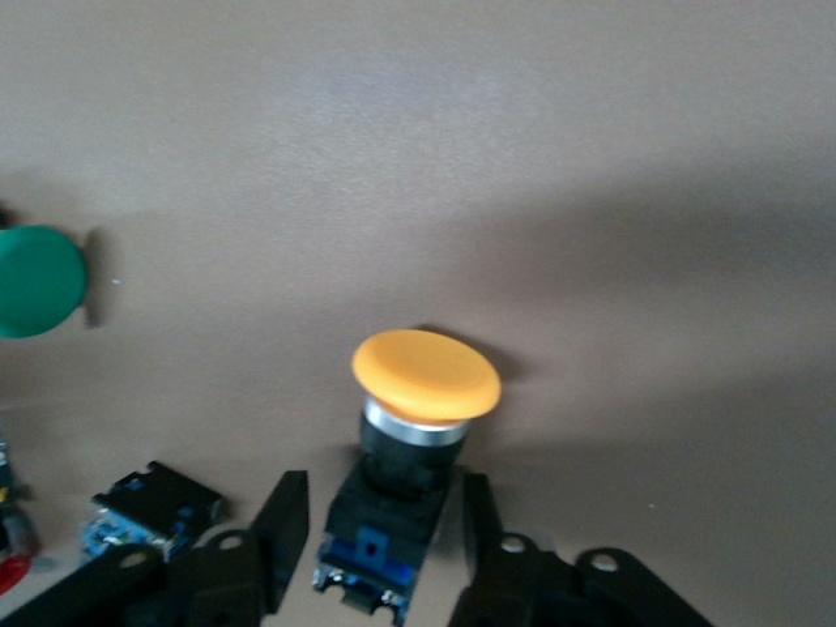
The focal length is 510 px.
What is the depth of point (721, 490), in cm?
14.4
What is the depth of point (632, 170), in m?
0.130
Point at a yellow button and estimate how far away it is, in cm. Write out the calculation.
Location: (425, 375)
Opposite edges: (353, 369), (499, 382)
Size in pixels = sqrt((499 - 353)^2 + (382 - 369)^2) = 147 px
Real size: about 3.8 cm
Distance = focal length * real size / size in pixels = 510 * 3.8 / 147 = 13.2 cm
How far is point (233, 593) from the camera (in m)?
0.093
